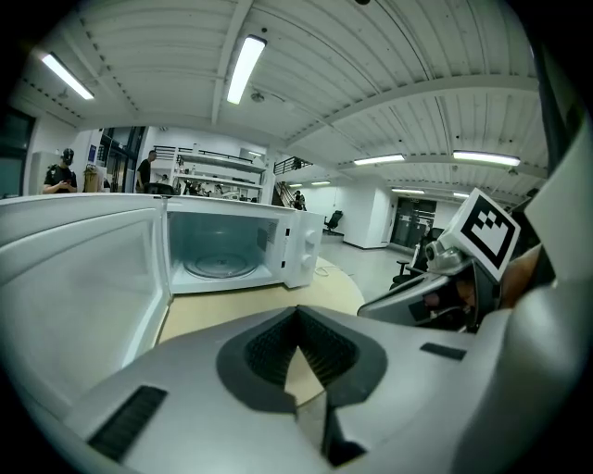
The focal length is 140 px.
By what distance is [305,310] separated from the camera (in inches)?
3.78

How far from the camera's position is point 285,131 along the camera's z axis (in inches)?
116.71

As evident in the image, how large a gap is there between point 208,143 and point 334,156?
3.94 meters

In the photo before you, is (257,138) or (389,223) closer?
(257,138)

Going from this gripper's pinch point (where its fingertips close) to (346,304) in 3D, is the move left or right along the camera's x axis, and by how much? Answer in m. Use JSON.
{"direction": "right", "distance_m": 0.150}

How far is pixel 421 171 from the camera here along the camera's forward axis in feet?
9.94

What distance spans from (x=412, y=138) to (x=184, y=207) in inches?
141.69

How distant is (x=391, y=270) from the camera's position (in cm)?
302.4

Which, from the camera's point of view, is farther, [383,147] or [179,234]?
[383,147]

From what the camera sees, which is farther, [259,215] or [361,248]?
[361,248]

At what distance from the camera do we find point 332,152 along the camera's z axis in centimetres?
363.2

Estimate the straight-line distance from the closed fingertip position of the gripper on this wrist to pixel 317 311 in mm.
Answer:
20

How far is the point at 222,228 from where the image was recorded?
1.796 ft

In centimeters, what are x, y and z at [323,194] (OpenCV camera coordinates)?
(122.3, -179.7, 593.6)

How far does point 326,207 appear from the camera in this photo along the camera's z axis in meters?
5.93

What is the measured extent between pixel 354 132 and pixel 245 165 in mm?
2471

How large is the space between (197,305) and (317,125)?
3367 mm

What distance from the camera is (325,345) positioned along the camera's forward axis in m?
0.07

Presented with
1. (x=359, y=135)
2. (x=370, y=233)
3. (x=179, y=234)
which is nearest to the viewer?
(x=179, y=234)

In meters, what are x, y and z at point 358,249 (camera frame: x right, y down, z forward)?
(2.269, 0.495, 4.864)

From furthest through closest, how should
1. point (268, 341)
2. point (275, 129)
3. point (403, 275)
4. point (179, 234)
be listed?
point (275, 129) > point (403, 275) > point (179, 234) > point (268, 341)

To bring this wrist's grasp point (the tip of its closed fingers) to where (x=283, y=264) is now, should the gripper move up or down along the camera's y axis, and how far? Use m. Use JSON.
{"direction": "down", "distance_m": 0.037}

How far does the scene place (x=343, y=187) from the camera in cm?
546.5

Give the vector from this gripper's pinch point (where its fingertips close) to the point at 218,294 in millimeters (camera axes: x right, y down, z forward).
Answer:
(-227, 114, 242)

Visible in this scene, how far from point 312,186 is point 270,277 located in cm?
612.4

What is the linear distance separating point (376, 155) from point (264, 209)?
416.3cm

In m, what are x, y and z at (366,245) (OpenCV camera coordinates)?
(2.633, 0.368, 4.916)
